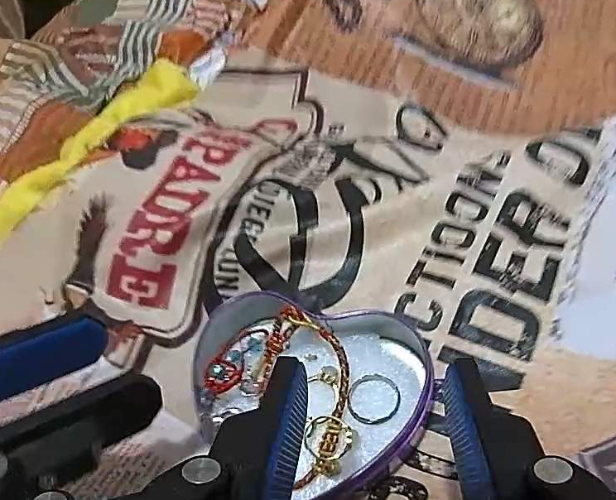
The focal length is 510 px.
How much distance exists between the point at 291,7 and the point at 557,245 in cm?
32.4

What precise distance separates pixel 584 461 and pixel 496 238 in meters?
0.122

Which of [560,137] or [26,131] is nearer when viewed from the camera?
[560,137]

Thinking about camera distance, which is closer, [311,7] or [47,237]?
[47,237]

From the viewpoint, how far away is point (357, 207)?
27.9cm

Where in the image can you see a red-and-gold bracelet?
(262, 354)

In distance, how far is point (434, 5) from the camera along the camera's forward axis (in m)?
0.416

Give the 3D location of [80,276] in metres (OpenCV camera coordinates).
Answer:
(-0.129, 0.015, 0.269)

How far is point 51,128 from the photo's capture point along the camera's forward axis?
0.648m

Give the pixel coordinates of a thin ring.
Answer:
(373, 399)

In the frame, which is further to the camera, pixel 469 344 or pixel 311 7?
pixel 311 7

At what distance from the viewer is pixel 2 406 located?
0.753 feet

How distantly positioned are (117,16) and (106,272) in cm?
78.4

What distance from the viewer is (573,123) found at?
36.7 cm

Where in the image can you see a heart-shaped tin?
[315,406]

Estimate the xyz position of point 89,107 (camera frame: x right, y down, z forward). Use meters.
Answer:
(-0.342, -0.216, 0.717)

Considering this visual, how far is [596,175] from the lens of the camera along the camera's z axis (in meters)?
0.261

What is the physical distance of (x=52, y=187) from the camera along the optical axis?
330mm

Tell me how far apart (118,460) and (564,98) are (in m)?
0.426

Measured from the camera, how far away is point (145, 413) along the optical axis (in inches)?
4.73
